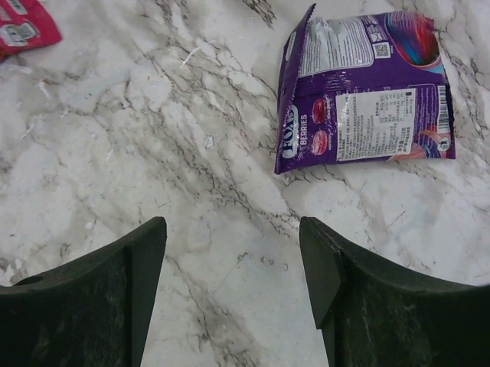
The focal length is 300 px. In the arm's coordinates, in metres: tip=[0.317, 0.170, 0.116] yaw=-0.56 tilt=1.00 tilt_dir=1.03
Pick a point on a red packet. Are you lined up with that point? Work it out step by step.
Red packet: at (27, 28)
Where the gripper would land if lowered vertically: (238, 221)
Error right in the image ≈ -0.183 m
Error up in the image ≈ 0.168 m
Image right, in the arm's axes = (cos(yaw), sin(yaw)) = (cos(-0.56), sin(-0.56)) = (0.847, -0.531)
Image up, in the arm's axes = (-sin(yaw), cos(yaw)) = (0.531, 0.847)
Move = error right · image right + error up · image up = -0.183 · (0.847, -0.531) + 0.168 · (0.531, 0.847) = (-0.066, 0.239) m
Goal = tip + move = (0.317, 0.170) + (-0.066, 0.239) = (0.251, 0.409) m
Length of the move = √((-0.066)² + 0.239²) = 0.248 m
Lined up (within 0.02 m)? 0.248 ≥ 0.02, so no
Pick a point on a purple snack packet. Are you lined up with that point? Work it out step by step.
Purple snack packet: at (364, 92)
Where the gripper would land if lowered vertically: (238, 221)
Error right in the image ≈ 0.092 m
Error up in the image ≈ 0.092 m
Image right, in the arm's axes = (cos(yaw), sin(yaw)) = (cos(-0.56), sin(-0.56)) = (0.847, -0.531)
Image up, in the arm's axes = (-sin(yaw), cos(yaw)) = (0.531, 0.847)
Move = error right · image right + error up · image up = 0.092 · (0.847, -0.531) + 0.092 · (0.531, 0.847) = (0.127, 0.029) m
Goal = tip + move = (0.317, 0.170) + (0.127, 0.029) = (0.444, 0.199) m
Length of the move = √(0.127² + 0.029²) = 0.130 m
Lined up (within 0.02 m)? 0.130 ≥ 0.02, so no
